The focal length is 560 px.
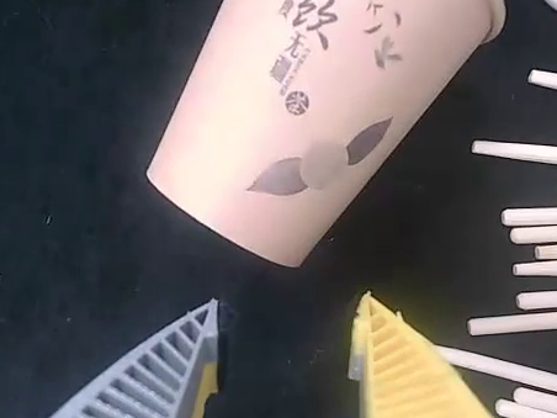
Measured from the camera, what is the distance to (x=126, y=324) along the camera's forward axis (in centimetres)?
19.5

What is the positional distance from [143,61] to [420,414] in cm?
15.6

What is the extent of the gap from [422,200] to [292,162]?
2.73 inches

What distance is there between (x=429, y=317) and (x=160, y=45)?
13.3 cm

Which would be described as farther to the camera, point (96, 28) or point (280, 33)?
point (96, 28)

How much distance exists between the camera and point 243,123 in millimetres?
138

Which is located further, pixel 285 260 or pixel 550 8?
pixel 550 8

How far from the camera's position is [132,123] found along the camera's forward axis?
0.657 feet

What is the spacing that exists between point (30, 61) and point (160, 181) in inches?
3.66

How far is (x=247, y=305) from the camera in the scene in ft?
0.631

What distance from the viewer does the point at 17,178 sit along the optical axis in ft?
0.662

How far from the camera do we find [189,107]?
5.82 inches

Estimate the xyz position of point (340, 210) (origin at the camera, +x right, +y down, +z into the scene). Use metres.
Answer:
(0.017, 0.000, 0.157)

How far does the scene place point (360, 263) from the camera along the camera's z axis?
0.191 metres

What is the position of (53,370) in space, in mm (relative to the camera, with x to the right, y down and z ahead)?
(-79, 57, 195)

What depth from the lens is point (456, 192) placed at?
0.190 m

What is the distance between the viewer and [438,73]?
0.145 m

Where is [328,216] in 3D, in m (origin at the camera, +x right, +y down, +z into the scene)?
(0.014, 0.002, 0.154)

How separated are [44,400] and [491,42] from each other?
0.647 feet

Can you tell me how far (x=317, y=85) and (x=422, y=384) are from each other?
0.071m

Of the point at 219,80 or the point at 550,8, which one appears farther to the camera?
the point at 550,8
